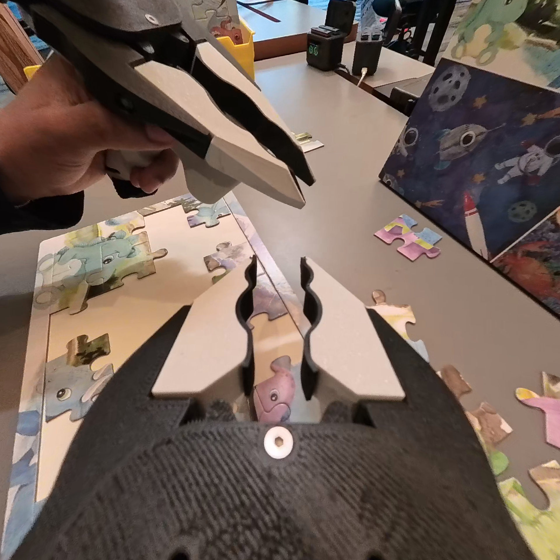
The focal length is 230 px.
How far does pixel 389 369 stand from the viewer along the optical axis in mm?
69

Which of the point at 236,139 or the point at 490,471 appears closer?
the point at 490,471

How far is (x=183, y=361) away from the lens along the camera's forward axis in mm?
71

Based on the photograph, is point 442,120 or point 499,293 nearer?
point 499,293

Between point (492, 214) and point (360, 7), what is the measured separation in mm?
3648

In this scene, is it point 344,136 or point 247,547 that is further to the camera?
point 344,136

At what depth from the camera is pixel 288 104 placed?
1.376ft

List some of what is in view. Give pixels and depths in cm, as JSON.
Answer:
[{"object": "pink animal", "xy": [275, 390], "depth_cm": 16.4}, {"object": "blue-green animal", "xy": [96, 260], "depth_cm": 23.9}, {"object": "cream puzzle tray", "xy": [169, 303], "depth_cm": 20.7}, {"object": "yellow bin", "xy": [240, 49], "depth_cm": 31.4}]

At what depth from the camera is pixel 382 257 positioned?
0.223 m

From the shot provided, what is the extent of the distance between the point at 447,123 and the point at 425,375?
0.816 ft

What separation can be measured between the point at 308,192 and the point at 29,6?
9.14 inches

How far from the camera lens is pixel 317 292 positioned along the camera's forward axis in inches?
4.00

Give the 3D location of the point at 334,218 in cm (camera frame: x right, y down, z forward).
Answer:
(5.9, -6.7, 25.5)

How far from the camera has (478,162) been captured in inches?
7.91

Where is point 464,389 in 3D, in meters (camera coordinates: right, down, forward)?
(0.124, 0.073, 0.158)

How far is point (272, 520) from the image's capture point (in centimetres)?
4.0

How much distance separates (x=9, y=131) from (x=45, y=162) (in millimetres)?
19

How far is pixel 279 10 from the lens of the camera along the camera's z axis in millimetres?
737
